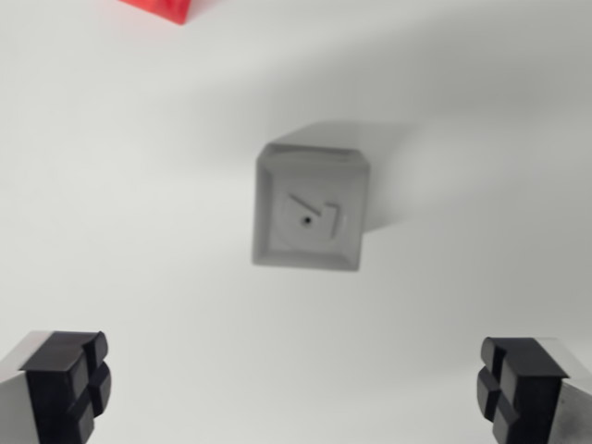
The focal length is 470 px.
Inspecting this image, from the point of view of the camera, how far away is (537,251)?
285mm

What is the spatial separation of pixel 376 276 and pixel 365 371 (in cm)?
6.9

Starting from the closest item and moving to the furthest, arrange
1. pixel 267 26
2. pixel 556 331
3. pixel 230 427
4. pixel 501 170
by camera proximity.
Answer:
1. pixel 267 26
2. pixel 501 170
3. pixel 556 331
4. pixel 230 427

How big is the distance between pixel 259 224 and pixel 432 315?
0.140 meters

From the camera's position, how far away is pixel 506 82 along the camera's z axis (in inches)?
10.10

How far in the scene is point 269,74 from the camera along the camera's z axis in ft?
0.841

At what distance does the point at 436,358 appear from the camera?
309mm

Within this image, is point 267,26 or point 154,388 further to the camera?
point 154,388

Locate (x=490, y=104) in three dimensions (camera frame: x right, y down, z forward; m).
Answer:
(0.103, -0.065, 0.260)

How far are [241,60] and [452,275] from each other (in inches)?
7.00

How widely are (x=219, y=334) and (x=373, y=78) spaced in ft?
0.605

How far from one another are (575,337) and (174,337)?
259mm

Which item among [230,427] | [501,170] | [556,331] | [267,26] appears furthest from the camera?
[230,427]

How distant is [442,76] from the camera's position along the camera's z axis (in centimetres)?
25.6

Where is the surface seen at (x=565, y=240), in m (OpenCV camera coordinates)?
(0.157, 0.010, 0.283)

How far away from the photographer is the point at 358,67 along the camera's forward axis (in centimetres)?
25.5

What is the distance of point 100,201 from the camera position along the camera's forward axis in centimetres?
28.0

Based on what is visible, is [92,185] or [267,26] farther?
[92,185]

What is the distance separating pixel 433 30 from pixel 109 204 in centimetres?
20.8

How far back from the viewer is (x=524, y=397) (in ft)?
0.296

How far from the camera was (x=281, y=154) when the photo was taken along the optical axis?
0.801 ft

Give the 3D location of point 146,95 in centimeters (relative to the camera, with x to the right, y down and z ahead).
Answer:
(-8.7, -7.1, 26.1)

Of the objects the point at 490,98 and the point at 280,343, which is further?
the point at 280,343
